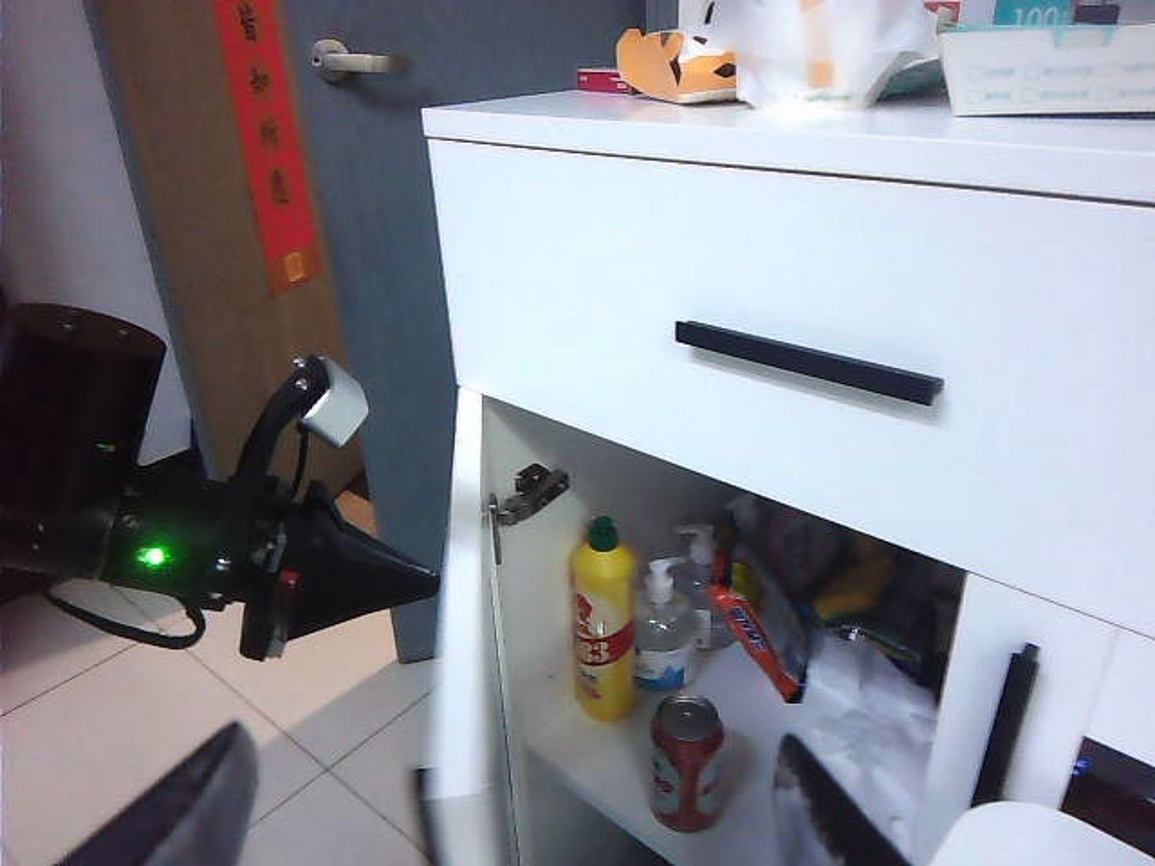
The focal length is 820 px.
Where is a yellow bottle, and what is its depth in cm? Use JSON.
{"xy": [603, 621], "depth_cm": 80.4}
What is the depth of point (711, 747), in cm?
70.7
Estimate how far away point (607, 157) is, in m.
0.475
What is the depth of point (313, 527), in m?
0.388
